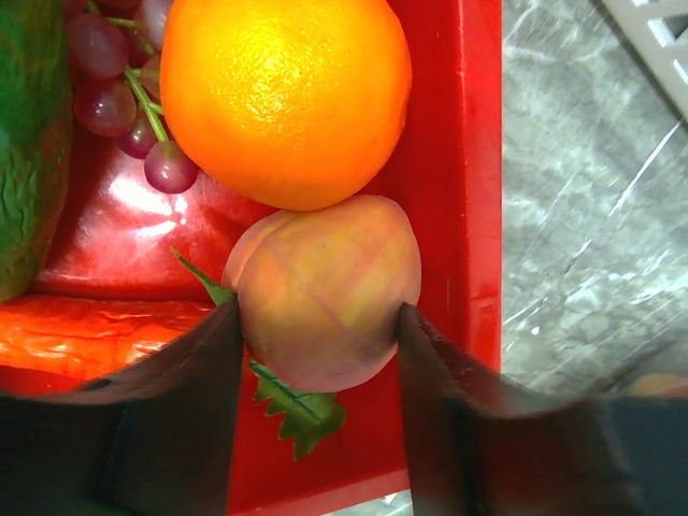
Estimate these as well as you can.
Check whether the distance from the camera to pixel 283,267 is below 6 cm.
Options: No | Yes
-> No
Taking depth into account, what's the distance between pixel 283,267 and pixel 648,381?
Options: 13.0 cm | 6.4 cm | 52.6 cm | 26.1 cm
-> 26.1 cm
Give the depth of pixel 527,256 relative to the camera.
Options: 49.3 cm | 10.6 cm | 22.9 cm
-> 22.9 cm
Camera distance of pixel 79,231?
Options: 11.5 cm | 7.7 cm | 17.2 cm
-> 17.2 cm
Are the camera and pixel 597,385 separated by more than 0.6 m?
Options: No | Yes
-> No
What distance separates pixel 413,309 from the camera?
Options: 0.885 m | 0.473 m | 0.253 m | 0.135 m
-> 0.135 m
